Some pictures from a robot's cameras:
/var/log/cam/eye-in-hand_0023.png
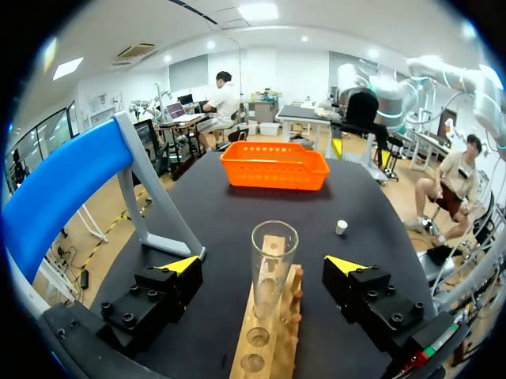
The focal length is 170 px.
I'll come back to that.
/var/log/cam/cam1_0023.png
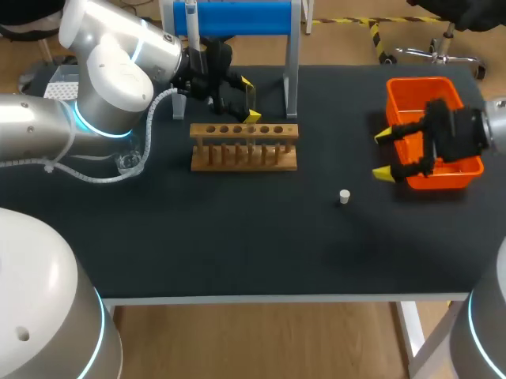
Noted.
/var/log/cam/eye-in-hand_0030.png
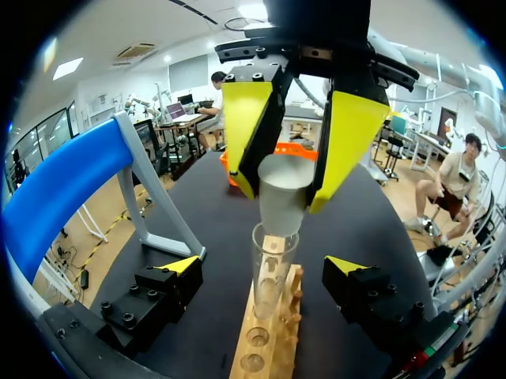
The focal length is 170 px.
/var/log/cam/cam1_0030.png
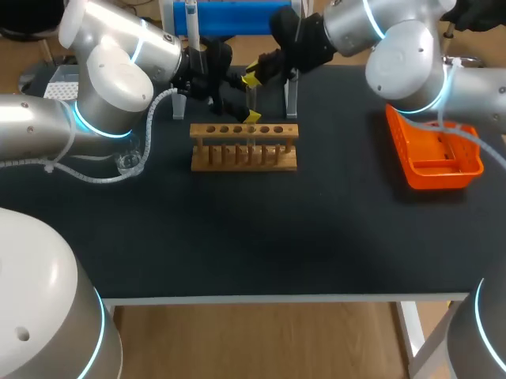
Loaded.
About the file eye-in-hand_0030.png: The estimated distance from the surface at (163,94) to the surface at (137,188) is 5.5 ft.
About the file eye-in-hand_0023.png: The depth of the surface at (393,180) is 6.7 ft.
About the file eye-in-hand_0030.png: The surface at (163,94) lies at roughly 7.1 ft from the camera.
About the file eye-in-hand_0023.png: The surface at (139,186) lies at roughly 6.5 ft from the camera.
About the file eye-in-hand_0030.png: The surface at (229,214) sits 1.3 ft from the camera.
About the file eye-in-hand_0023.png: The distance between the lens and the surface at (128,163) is 0.5 ft.
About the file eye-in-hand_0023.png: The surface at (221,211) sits 1.3 ft from the camera.
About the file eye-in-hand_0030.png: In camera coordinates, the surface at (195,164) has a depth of 2.0 ft.
